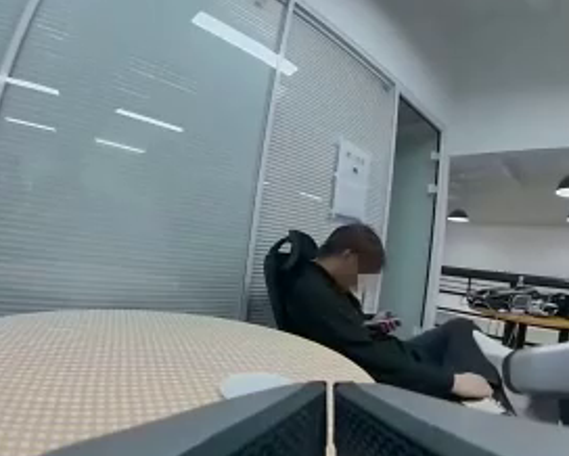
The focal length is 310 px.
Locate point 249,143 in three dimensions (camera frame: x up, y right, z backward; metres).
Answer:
(0.393, -0.163, -1.442)

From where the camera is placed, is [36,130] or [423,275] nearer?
[36,130]

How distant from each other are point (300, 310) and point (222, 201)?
23.21 inches

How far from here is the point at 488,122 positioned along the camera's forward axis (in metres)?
2.541

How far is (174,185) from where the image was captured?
1.227 m

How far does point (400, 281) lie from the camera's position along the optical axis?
2.667m

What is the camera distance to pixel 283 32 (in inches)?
59.70

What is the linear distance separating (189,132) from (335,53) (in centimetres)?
110.8

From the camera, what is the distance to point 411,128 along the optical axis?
2729 millimetres

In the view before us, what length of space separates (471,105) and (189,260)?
2949 millimetres

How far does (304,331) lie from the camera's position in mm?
1051

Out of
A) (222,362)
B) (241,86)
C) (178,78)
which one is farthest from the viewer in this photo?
(241,86)

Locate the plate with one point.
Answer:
(262, 381)

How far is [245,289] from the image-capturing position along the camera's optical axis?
1.445m

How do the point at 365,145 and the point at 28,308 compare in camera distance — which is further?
the point at 365,145

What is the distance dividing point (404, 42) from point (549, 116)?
143.0 centimetres

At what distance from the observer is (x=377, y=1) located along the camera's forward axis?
203.0 cm

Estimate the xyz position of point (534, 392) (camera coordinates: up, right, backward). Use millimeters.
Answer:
(-89, 131, -126)
